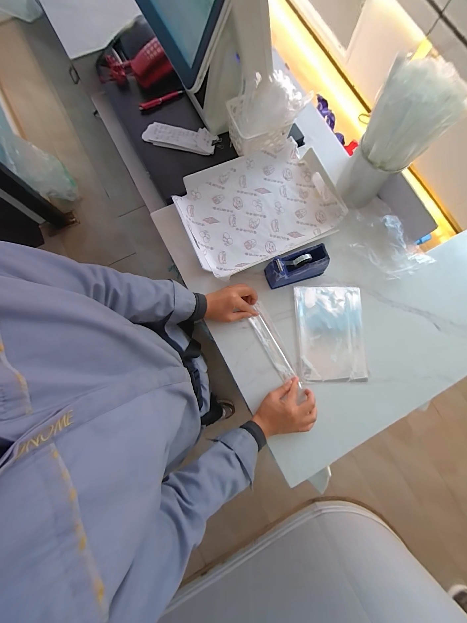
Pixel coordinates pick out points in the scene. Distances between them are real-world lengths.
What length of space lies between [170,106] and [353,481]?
6.429ft

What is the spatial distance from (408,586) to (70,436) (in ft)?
5.054

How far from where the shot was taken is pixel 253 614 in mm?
969

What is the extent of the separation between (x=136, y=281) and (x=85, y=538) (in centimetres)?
34.2

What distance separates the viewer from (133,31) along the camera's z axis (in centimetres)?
66.6

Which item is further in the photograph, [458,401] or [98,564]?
[458,401]

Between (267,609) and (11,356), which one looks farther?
(267,609)

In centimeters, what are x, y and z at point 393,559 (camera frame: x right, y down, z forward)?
(73.6, 113.5, 102.4)

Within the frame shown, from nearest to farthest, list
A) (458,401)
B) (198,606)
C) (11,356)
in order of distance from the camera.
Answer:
(11,356) → (198,606) → (458,401)

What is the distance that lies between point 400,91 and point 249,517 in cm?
173.5

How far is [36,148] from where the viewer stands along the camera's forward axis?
1403 millimetres

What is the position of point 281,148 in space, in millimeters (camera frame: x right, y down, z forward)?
(125, -422, 578)

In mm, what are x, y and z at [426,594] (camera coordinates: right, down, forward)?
(788, 1157, 914)

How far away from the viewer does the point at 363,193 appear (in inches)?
22.01

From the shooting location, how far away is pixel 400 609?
0.837 m

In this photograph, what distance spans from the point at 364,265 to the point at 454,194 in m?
1.603

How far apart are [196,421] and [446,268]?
2.256 ft

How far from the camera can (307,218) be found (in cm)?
58.1

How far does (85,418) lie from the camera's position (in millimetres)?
207

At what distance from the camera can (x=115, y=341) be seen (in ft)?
0.872

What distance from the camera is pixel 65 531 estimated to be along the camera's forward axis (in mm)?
159

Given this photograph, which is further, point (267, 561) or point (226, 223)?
point (267, 561)

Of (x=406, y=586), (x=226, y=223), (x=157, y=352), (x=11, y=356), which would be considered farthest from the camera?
(x=406, y=586)
